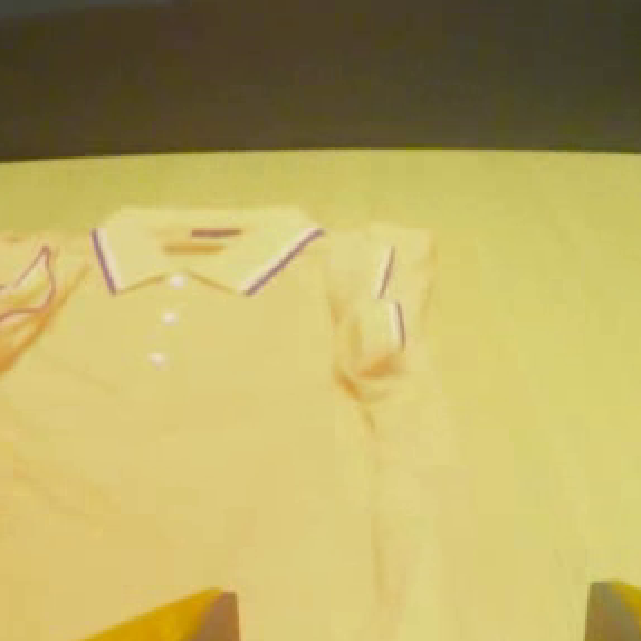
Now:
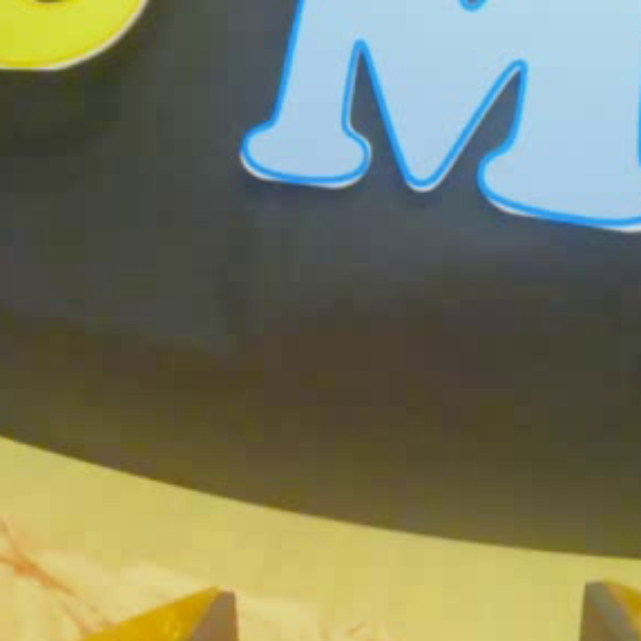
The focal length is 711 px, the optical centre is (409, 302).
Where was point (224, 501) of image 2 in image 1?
[191, 161]
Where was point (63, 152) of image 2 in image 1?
out of view
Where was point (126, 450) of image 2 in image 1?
[87, 137]
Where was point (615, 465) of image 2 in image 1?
[550, 61]
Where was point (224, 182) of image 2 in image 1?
out of view
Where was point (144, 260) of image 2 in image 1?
out of view
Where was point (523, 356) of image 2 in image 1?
out of view
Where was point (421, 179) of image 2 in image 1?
out of view
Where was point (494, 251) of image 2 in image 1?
out of view
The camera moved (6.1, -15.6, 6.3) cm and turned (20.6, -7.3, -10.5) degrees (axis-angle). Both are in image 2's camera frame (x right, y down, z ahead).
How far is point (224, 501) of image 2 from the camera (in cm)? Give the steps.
Same point in image 1: (191, 161)
Lens distortion: too large to triangulate
Depth ≈ 64.9 cm
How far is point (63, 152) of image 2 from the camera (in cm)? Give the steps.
Same point in image 1: out of view, so can't triangulate
Depth ≈ 59.3 cm
